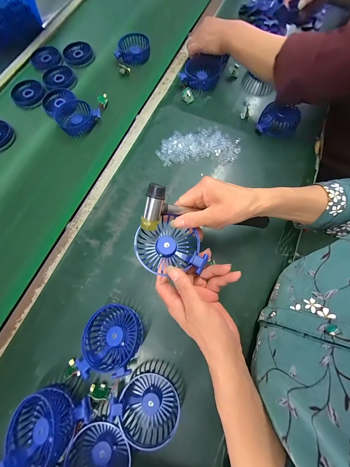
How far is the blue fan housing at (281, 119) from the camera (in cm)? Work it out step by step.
Opposite edges: (258, 119), (300, 119)
Physical size ~ 9.9 cm
Size in pixels = 300 - 258 = 42 px
Focal length ~ 190 px
Distance from the camera = focal length * physical size / size in pixels = 190 * 9.9 / 42 = 44.8 cm
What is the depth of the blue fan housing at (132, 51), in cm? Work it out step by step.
Opposite edges: (114, 51), (150, 51)
Physical size ~ 10.2 cm
Size in pixels = 150 - 114 = 36 px
Distance from the camera = focal length * physical size / size in pixels = 190 * 10.2 / 36 = 53.8 cm
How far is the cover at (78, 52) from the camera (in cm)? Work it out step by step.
Opposite edges: (62, 55), (95, 55)
Physical size ~ 9.6 cm
Size in pixels = 95 - 62 = 33 px
Distance from the camera = focal length * physical size / size in pixels = 190 * 9.6 / 33 = 55.3 cm
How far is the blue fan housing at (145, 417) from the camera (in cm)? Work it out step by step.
Opposite edges: (149, 372), (149, 451)
Physical size ~ 11.8 cm
Size in pixels = 451 - 372 = 79 px
Distance from the camera = focal length * physical size / size in pixels = 190 * 11.8 / 79 = 28.4 cm
